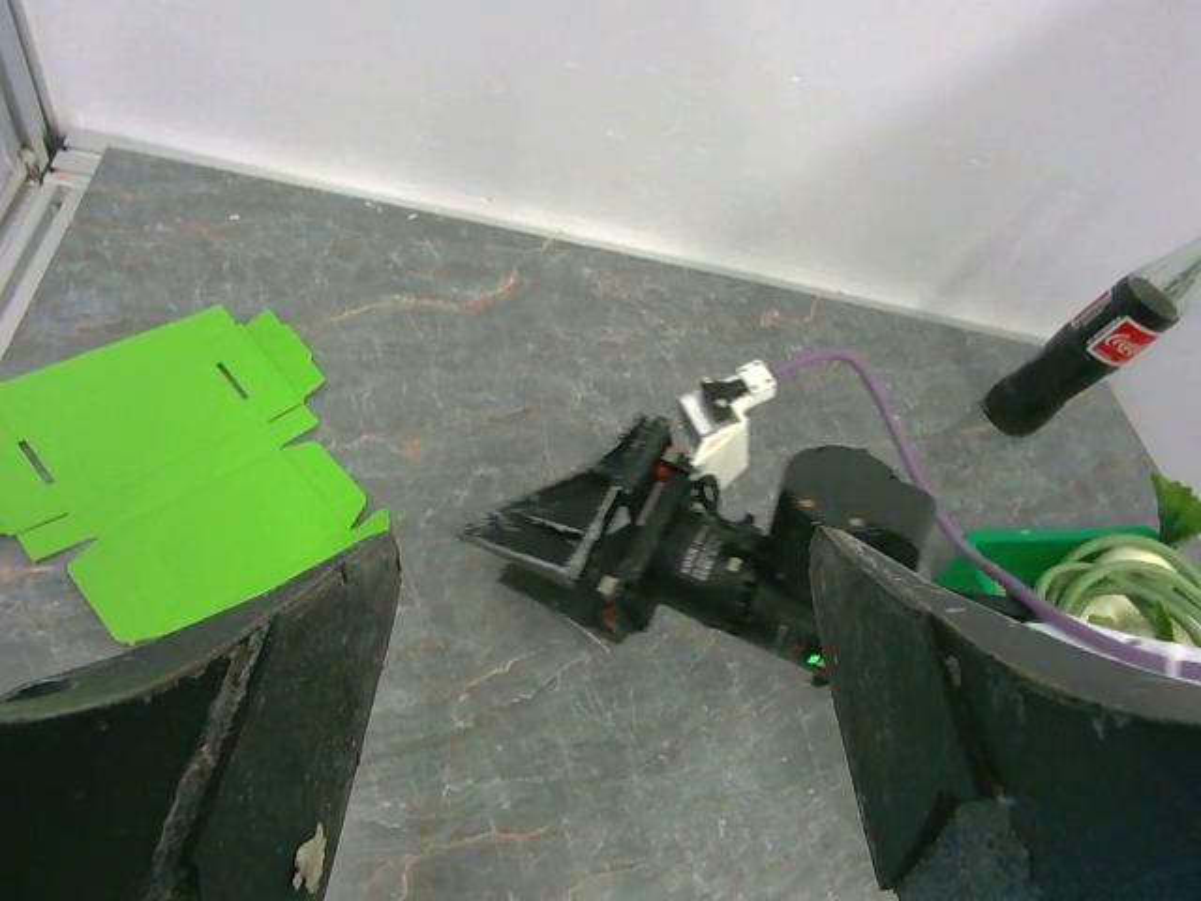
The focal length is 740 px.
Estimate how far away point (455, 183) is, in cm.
69.0
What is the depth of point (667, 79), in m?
0.63
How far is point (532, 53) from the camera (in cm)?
60.2
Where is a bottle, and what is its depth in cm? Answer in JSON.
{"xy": [1149, 299], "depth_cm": 65.3}
